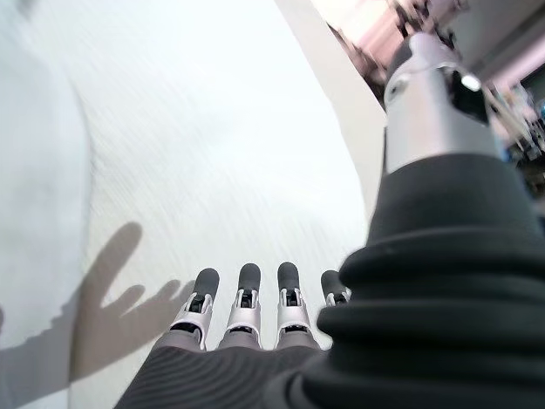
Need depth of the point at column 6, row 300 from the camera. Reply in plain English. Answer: Seen from the camera, the point at column 6, row 300 lies at a depth of 14.3 cm.
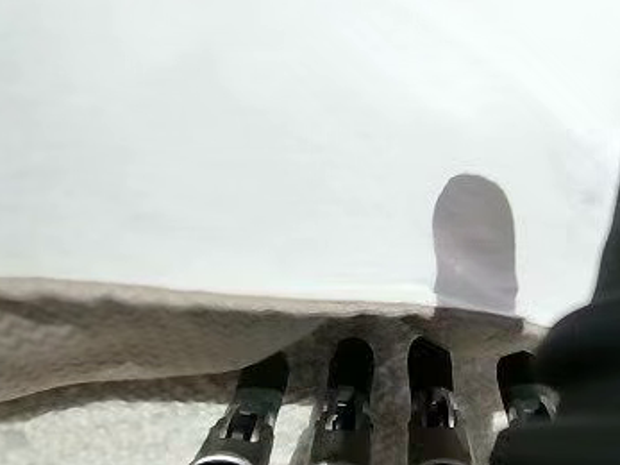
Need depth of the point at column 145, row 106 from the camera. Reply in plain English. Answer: Seen from the camera, the point at column 145, row 106 lies at a depth of 17.7 cm.
